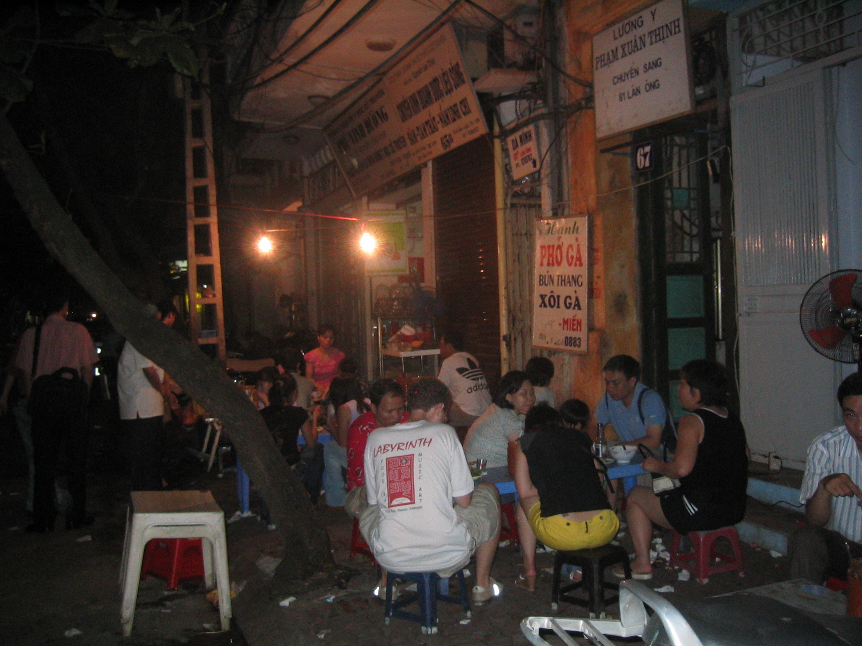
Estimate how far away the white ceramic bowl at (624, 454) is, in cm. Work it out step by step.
Opposite edges: (608, 450), (637, 450)
True span ≈ 22.0 cm
Apparent span = 637 - 608 = 29 px
Focal length ≈ 690 px
Depth = focal length * true span / apparent span = 690 * 22.0 / 29 = 523.4 cm
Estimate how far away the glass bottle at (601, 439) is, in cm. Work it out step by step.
Opposite edges: (598, 422), (601, 459)
True span ≈ 28.9 cm
Apparent span = sqrt((601 - 598)^2 + (459 - 422)^2) = 37 px
Depth = focal length * true span / apparent span = 690 * 28.9 / 37 = 538.9 cm
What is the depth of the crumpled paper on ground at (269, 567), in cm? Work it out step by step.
Opposite edges: (278, 557), (267, 576)
True span ≈ 17.9 cm
Apparent span = sqrt((278 - 267)^2 + (576 - 557)^2) = 22 px
Depth = focal length * true span / apparent span = 690 * 17.9 / 22 = 561.4 cm
